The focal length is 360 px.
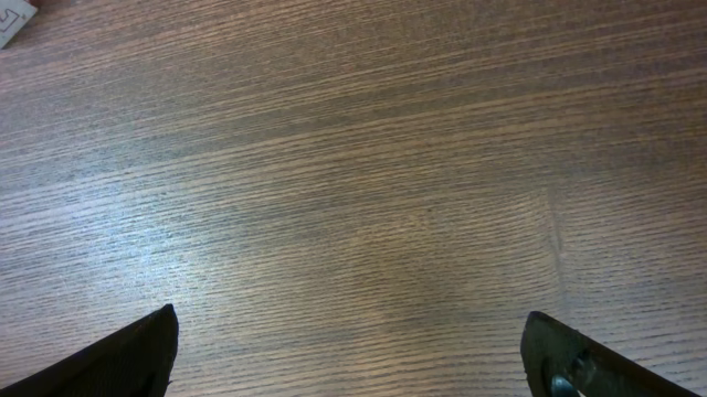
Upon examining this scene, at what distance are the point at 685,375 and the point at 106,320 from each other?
26.7 centimetres

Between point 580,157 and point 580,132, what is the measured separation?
0.011 metres

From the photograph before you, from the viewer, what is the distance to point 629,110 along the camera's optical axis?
16.2 cm

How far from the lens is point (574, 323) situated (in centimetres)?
15.8

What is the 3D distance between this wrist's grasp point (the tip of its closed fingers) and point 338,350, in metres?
0.081

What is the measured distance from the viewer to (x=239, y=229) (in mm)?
175

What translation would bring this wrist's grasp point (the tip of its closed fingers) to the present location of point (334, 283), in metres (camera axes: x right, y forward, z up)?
(-0.007, 0.074, -0.006)

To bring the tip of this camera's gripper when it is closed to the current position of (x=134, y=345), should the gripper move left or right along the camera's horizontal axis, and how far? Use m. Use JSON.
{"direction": "left", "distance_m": 0.046}

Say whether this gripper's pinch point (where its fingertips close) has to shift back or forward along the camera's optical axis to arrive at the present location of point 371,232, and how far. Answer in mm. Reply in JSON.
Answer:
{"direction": "forward", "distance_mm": 74}

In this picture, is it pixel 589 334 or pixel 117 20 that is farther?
pixel 117 20

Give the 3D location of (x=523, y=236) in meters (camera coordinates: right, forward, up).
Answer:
(0.079, 0.162, -0.018)

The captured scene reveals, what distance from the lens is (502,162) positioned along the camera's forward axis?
0.166 m

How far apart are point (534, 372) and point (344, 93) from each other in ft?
0.449

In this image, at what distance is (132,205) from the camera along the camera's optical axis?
181 millimetres

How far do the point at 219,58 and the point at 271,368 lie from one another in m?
0.155

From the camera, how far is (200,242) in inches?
6.93

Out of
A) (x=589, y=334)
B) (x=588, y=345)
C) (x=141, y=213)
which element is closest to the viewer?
(x=588, y=345)

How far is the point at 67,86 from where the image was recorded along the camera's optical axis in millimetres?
189

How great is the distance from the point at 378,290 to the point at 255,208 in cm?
7.1

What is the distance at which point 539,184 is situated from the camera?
0.536ft

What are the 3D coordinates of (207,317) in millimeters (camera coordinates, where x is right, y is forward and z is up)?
(-69, 173, -58)

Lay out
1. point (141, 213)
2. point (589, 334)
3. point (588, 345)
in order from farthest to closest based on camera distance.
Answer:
point (141, 213), point (589, 334), point (588, 345)

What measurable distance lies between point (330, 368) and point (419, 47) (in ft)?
0.519

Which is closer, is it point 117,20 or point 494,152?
point 494,152

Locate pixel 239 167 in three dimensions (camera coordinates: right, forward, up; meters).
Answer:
(-0.055, 0.177, 0.015)

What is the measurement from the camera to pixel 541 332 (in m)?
0.086
